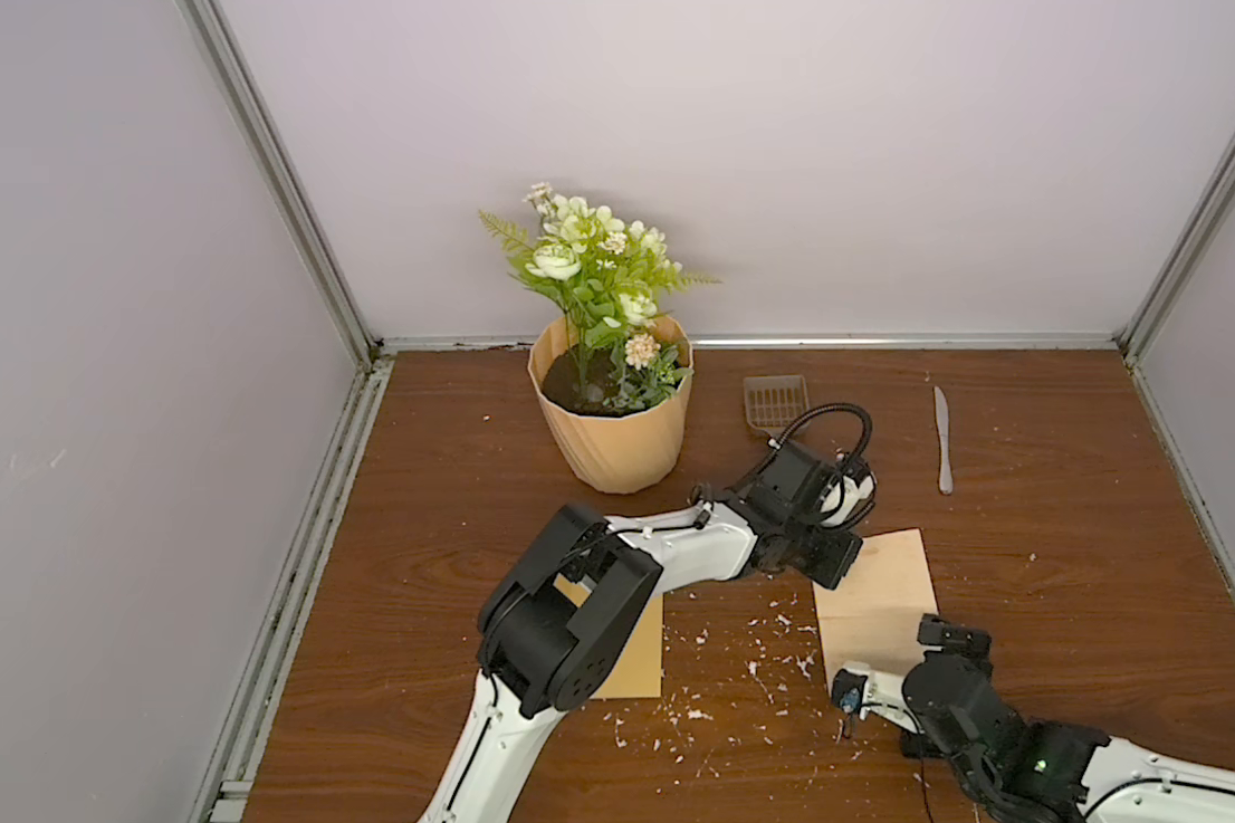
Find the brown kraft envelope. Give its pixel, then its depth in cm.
(640, 664), 91.0 cm
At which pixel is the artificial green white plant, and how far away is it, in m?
(609, 286), 0.881 m
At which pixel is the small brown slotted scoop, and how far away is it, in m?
(776, 403), 1.159 m
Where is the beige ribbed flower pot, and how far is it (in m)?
(609, 449), 0.970 m
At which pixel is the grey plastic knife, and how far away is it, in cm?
(945, 471), 108.1 cm
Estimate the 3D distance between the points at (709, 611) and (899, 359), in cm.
50.2
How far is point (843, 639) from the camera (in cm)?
92.0
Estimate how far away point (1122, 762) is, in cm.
58.6
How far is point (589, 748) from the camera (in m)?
0.860
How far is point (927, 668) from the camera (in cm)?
68.7
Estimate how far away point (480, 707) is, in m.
0.605
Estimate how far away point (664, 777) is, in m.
0.839
